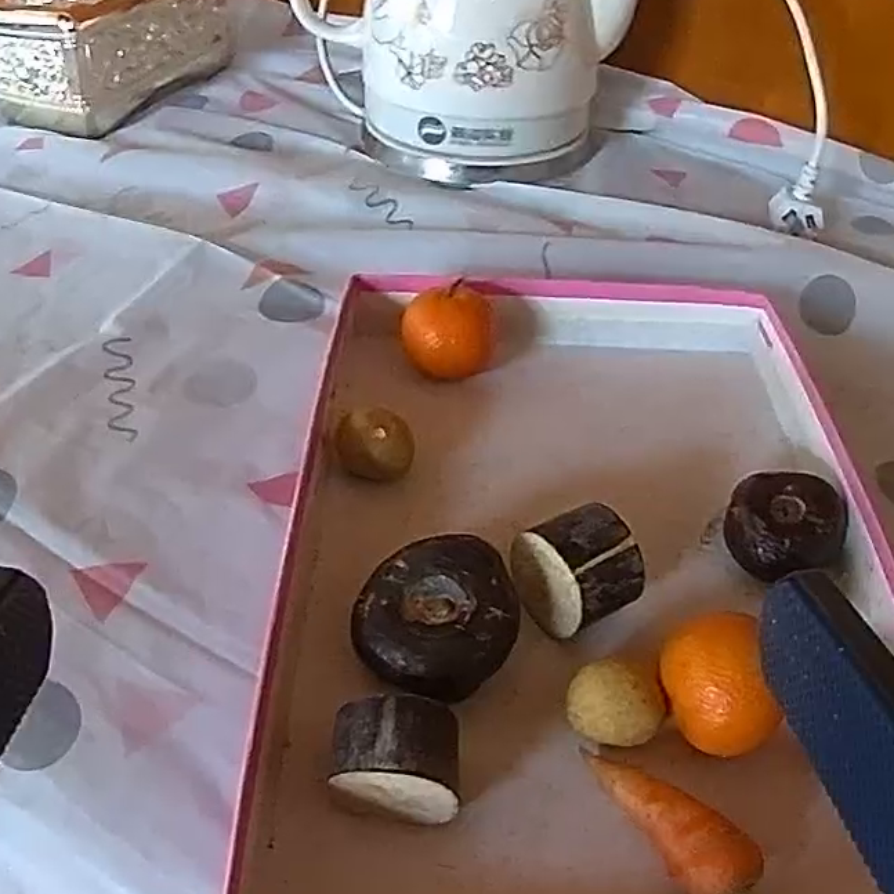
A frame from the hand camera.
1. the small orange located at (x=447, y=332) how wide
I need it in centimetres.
3.9 cm
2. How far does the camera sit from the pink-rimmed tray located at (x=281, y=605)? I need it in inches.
8.9 in
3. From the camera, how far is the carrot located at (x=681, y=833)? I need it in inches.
6.9 in
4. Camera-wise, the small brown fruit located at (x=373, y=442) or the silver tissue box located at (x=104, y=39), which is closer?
the small brown fruit
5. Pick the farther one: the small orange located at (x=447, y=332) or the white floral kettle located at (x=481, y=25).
the white floral kettle
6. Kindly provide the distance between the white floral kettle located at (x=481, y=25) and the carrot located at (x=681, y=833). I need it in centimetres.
40.4 cm
